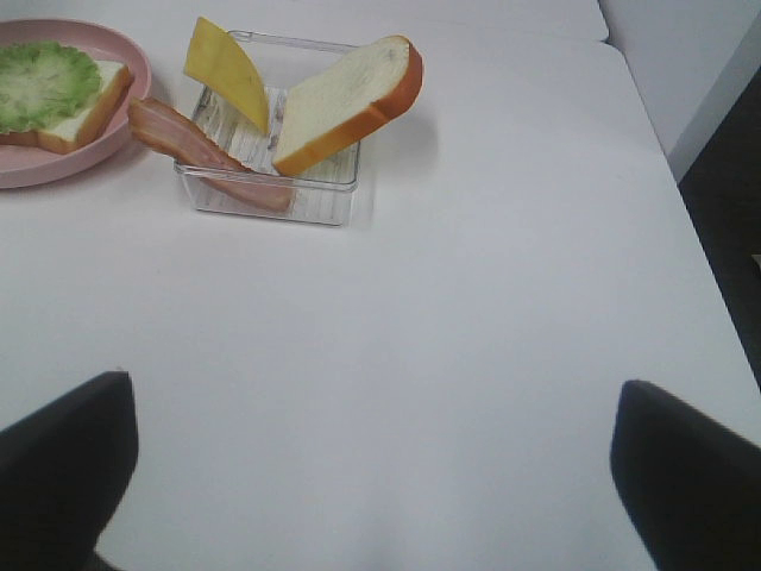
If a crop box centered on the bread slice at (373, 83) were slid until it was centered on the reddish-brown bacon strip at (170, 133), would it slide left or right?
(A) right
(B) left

B

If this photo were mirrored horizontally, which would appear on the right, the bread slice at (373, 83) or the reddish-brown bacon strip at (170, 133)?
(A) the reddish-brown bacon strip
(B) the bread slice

A

